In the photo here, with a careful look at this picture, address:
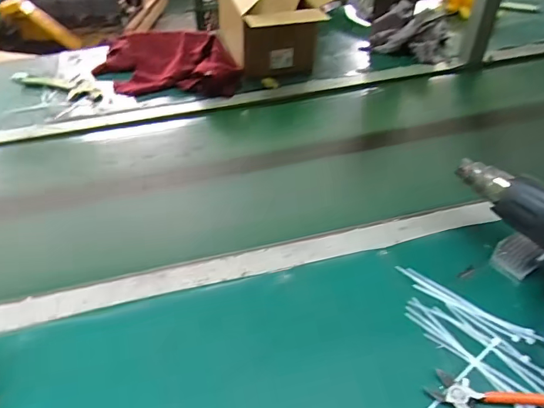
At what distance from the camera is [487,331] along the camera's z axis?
0.47 m

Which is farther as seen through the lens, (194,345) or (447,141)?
(447,141)

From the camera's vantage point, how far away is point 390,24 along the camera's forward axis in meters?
1.02

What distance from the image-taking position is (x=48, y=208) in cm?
77.6

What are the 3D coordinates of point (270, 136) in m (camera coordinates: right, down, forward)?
(-0.004, -0.132, 0.845)

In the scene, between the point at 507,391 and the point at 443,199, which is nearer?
the point at 507,391

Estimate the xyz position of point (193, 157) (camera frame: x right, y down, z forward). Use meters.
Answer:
(-0.140, -0.084, 0.758)

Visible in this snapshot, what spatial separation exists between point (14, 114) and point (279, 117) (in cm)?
56.0

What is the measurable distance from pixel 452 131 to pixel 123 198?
63.9cm

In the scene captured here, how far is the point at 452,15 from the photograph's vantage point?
118.5 centimetres

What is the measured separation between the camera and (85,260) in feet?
2.70

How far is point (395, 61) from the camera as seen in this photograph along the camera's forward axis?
1.02 m

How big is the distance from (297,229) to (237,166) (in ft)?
0.56

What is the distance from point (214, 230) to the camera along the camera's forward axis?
2.850 ft

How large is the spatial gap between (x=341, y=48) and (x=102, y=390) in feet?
3.19

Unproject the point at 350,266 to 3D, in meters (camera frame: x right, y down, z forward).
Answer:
(0.097, 0.079, 0.536)

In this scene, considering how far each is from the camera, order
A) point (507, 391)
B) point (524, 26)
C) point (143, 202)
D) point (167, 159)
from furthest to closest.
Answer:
point (524, 26) > point (143, 202) > point (167, 159) > point (507, 391)

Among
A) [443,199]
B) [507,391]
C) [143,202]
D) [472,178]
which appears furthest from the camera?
[143,202]

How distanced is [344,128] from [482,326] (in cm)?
42.8

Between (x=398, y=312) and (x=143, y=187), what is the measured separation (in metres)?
0.55

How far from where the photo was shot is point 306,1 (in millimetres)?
968

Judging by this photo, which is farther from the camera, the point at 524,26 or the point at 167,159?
the point at 524,26

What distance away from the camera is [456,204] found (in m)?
0.61
